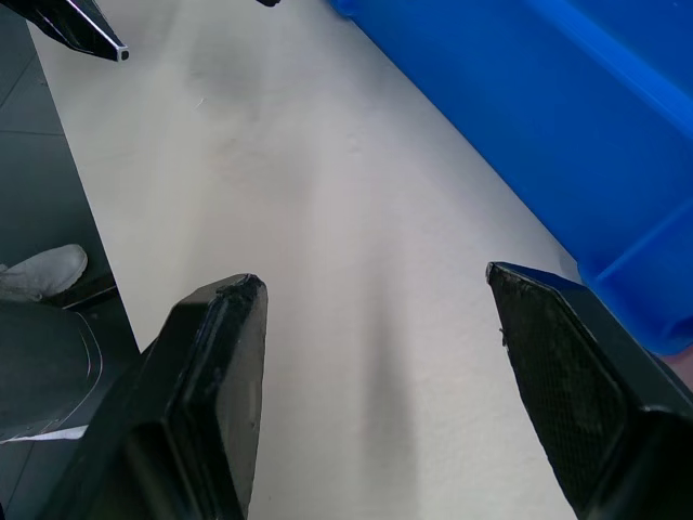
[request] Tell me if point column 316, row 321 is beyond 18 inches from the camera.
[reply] no
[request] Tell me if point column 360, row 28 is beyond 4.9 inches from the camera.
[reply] yes
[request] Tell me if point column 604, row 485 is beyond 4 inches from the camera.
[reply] no
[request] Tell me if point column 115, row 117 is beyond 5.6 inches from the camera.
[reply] yes
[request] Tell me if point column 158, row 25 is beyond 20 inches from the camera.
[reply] no
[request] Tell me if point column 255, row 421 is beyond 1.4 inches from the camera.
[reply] yes
